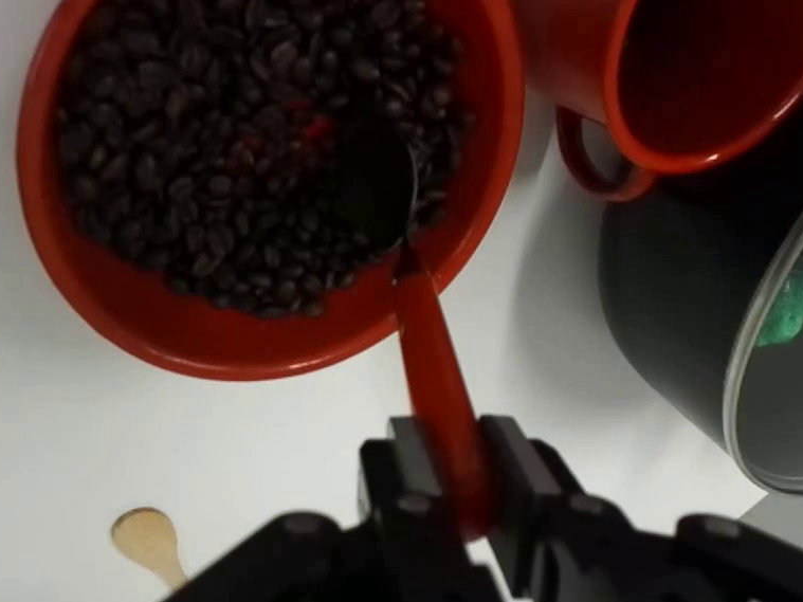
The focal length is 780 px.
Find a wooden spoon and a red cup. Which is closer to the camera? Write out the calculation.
Wooden spoon: at (149, 539), depth ≈ 38.9 cm
Red cup: at (583, 64), depth ≈ 23.7 cm
Comparison: 23.7 < 38.9
Closer: red cup
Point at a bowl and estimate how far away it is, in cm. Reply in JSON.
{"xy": [254, 354], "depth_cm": 27.5}
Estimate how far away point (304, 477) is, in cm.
40.5
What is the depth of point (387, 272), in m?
0.29
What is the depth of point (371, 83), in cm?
25.8
